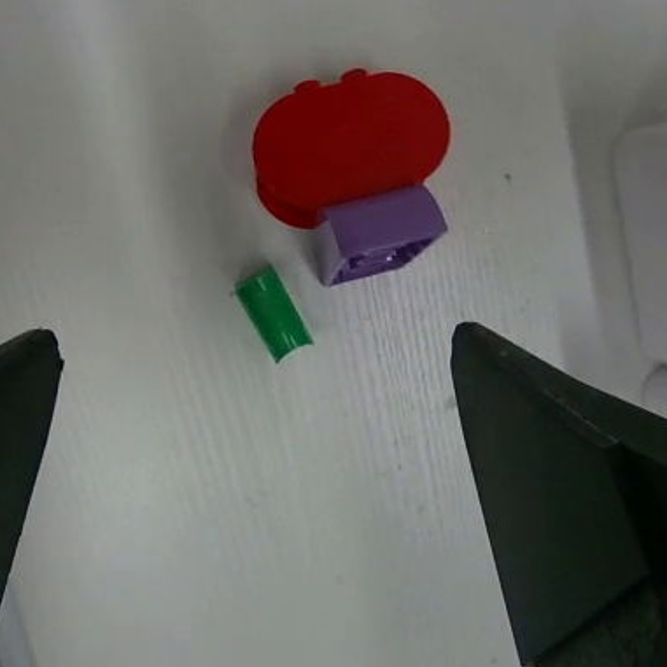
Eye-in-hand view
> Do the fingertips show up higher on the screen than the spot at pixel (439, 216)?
no
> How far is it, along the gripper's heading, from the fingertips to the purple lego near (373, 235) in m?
0.051 meters
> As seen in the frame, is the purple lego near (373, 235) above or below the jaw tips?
above
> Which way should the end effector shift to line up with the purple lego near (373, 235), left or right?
right
